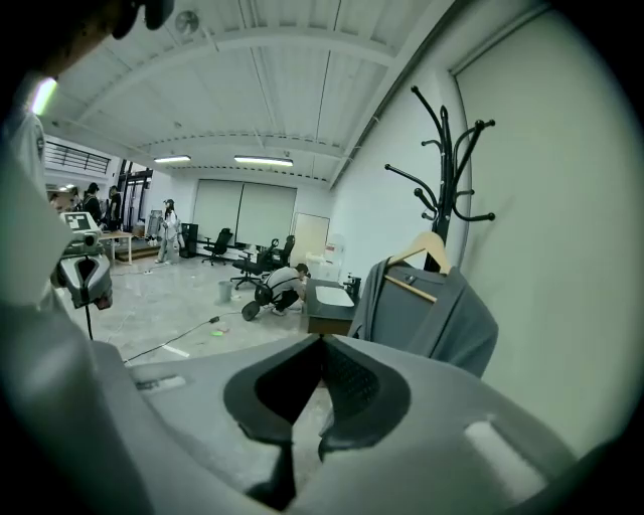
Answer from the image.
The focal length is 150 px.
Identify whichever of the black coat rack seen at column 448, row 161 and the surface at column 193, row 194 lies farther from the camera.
surface at column 193, row 194

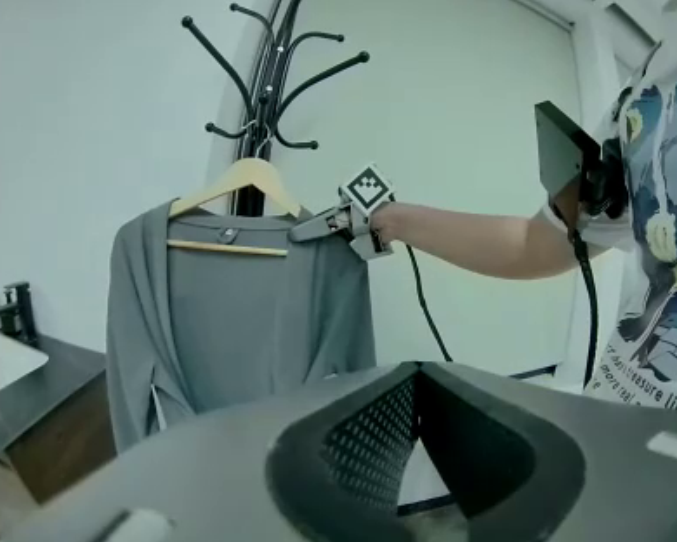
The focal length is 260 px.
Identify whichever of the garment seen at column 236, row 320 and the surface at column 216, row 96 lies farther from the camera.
surface at column 216, row 96

